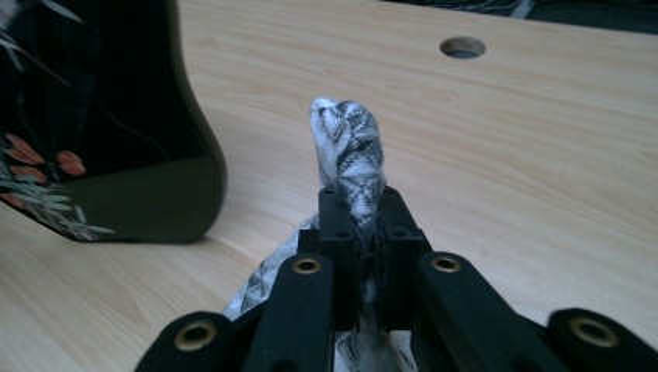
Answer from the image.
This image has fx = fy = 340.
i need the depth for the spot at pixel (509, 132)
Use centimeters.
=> about 28.9 centimeters
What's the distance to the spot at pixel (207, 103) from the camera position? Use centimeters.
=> about 36.8 centimeters
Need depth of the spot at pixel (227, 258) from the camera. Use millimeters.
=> about 242 millimeters
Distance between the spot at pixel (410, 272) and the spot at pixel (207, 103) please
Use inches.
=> about 13.6 inches
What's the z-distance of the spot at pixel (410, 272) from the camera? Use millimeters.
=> about 77 millimeters
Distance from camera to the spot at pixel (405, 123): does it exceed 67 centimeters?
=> no
